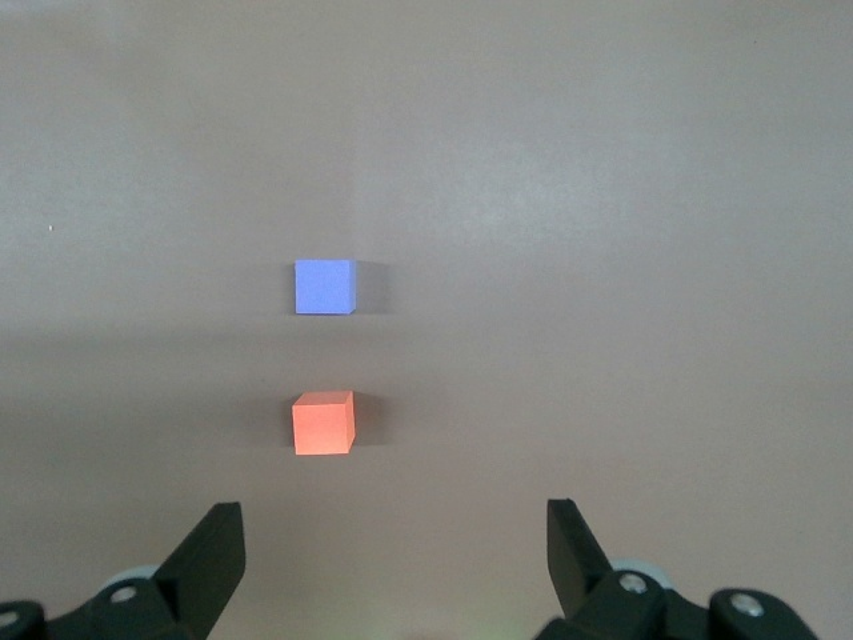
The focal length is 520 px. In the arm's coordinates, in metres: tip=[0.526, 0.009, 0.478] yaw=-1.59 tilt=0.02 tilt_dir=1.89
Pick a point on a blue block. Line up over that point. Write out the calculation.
Blue block: at (324, 280)
Spot straight below the gripper: (425, 322)
Error right in the image: about -0.111 m
Error up in the image: about 0.056 m
Image right, in the arm's axes = (cos(yaw), sin(yaw)) = (cos(-1.59), sin(-1.59)) = (-0.019, -1.000)
Image up, in the arm's axes = (-sin(yaw), cos(yaw)) = (1.000, -0.019)
Move = error right * image right + error up * image up = -0.111 * (-0.019, -1.000) + 0.056 * (1.000, -0.019) = (0.058, 0.110) m
Goal = tip + move = (0.526, 0.009) + (0.058, 0.110) = (0.584, 0.119) m
Length of the move = sqrt(0.058^2 + 0.110^2) = 0.124 m
Lined up already (within 0.02 m)? 0.124 >= 0.02, so no
